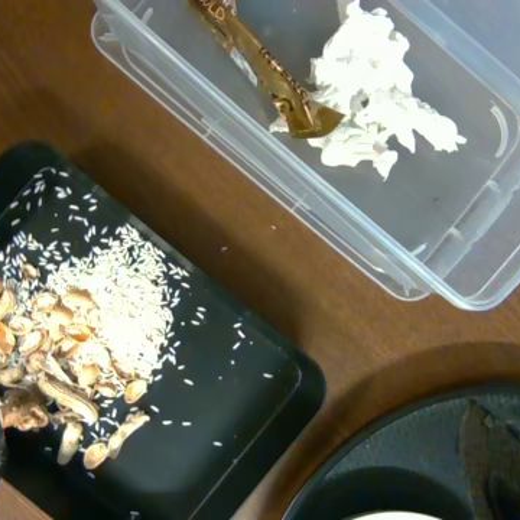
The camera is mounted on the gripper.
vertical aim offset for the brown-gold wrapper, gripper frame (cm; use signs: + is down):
-2.0
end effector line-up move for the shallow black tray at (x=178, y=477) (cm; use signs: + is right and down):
[-4.2, 22.1]
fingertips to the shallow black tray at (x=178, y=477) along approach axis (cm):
16.8
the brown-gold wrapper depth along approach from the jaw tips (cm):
25.1
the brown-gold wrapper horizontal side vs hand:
right
